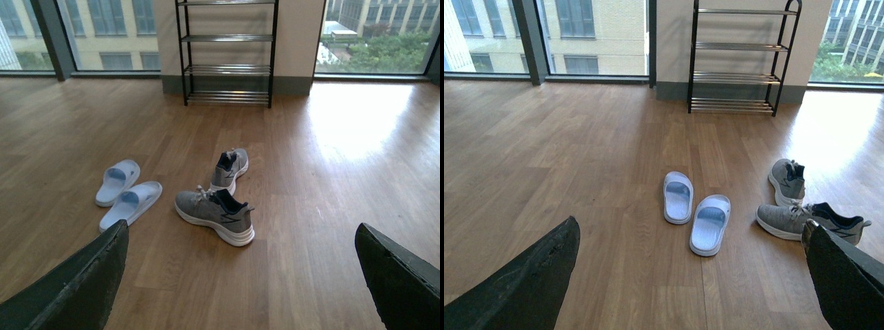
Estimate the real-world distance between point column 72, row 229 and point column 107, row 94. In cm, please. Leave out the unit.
130.0

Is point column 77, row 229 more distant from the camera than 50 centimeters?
yes

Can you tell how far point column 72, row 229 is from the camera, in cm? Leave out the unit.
79.2

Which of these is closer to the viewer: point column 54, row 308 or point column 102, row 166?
point column 54, row 308

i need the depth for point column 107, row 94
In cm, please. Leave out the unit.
185.0

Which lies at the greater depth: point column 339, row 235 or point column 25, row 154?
point column 25, row 154

